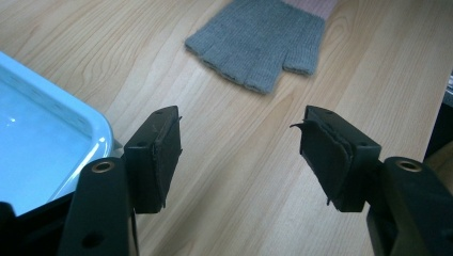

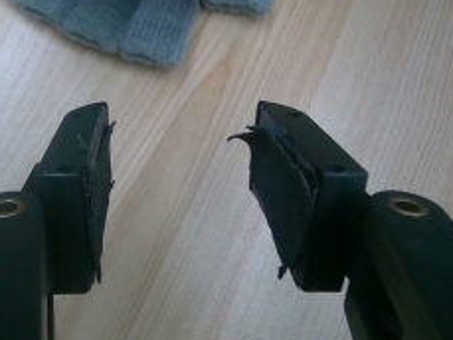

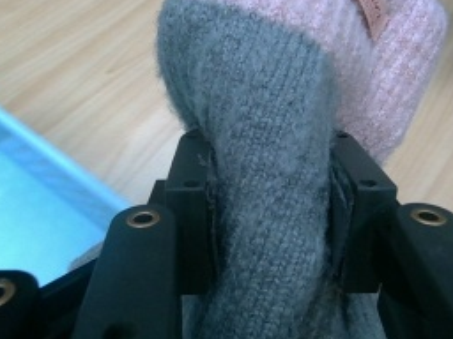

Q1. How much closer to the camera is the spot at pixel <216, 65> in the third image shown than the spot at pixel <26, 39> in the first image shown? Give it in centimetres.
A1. 12 cm

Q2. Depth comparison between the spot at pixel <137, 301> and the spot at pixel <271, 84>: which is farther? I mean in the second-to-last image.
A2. The spot at pixel <271, 84>

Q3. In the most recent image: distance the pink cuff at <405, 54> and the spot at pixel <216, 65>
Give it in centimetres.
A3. Around 5 cm

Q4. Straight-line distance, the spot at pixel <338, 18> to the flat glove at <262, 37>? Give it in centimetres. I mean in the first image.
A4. Around 9 cm

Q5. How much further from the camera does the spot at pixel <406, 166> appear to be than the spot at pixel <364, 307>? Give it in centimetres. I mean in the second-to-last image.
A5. Around 11 cm

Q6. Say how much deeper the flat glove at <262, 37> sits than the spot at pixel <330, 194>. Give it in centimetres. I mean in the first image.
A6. Around 14 cm

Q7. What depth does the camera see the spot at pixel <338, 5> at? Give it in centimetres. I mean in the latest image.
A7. Around 9 cm

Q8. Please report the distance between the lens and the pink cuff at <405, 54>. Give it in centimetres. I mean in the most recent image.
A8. Around 10 cm

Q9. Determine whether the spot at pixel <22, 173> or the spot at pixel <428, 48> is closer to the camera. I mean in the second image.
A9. The spot at pixel <22, 173>

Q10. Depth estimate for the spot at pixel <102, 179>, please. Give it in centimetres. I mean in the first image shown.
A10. Around 7 cm

